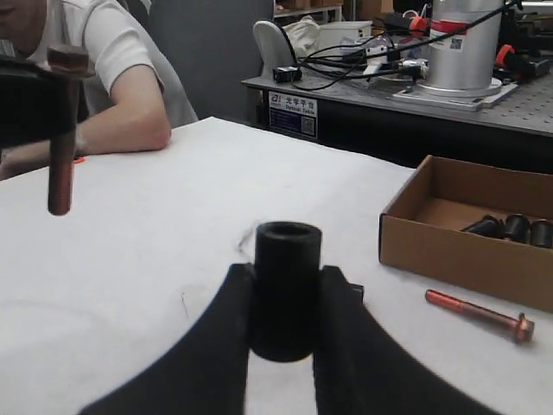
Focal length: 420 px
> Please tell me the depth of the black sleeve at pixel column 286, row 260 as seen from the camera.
approximately 99 mm
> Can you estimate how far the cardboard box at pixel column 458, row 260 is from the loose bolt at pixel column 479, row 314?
approximately 44 mm
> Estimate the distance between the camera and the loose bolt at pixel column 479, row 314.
approximately 295 mm
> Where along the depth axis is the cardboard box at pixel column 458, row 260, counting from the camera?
approximately 324 mm
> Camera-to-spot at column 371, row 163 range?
approximately 557 mm
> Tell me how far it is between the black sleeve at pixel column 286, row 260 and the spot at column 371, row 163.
approximately 474 mm
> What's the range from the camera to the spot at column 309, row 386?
approximately 257 mm
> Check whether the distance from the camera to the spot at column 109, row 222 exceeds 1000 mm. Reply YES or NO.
NO
